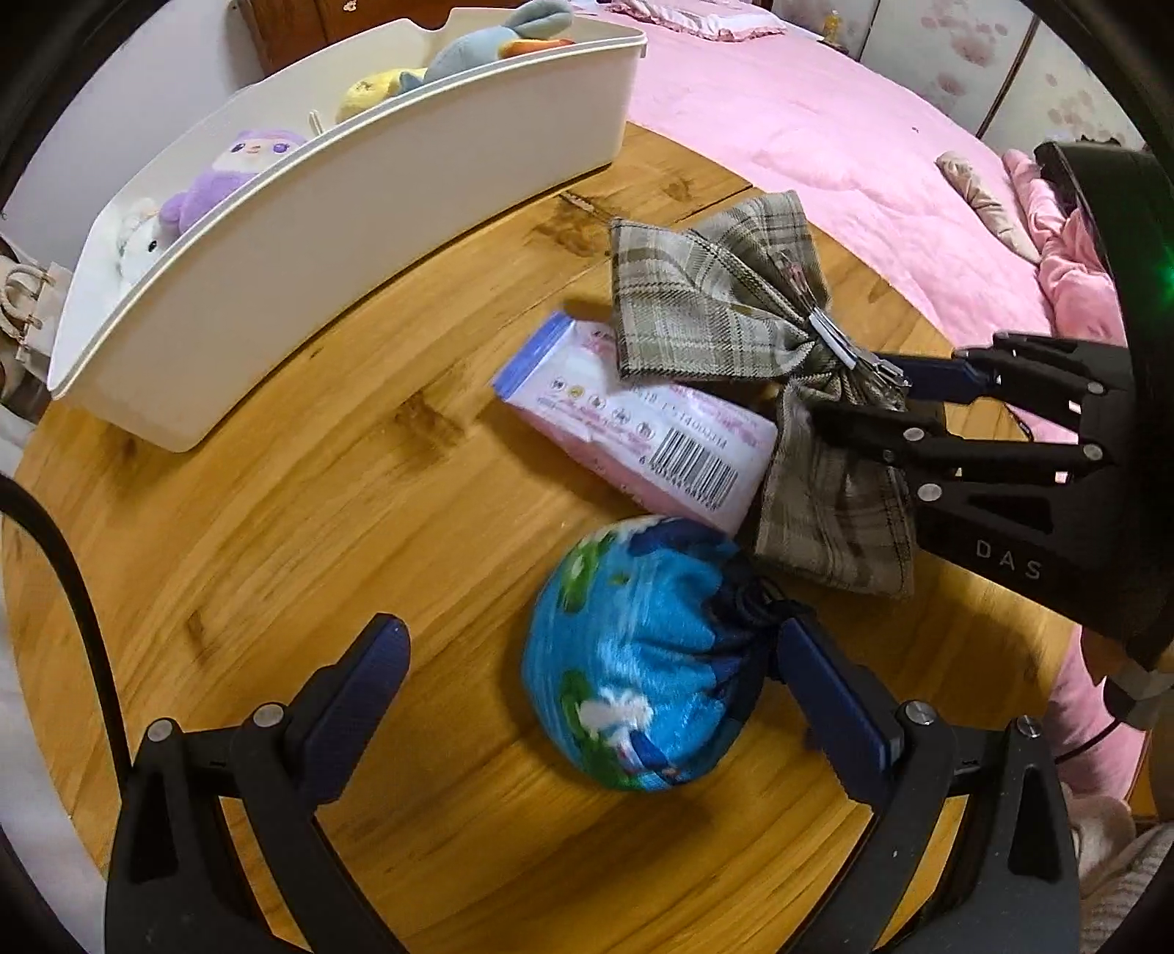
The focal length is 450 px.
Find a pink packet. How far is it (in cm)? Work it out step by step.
Position in the image: (646, 432)
Edges: (516, 352), (755, 493)
Apparent span = √((755 - 516)² + (493 - 352)²) = 277 px
Physical span ≈ 8.7 cm
Distance = focal length × physical span / apparent span = 450 × 8.7 / 277 = 14.1 cm
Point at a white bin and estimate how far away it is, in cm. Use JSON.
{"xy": [331, 212], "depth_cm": 12.4}
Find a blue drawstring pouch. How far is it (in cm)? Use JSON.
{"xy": [646, 661], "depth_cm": 10.0}
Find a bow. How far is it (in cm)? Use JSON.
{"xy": [720, 315], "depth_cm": 13.2}
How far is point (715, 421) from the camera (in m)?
0.128
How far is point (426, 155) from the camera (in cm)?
13.2
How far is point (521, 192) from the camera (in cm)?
18.7
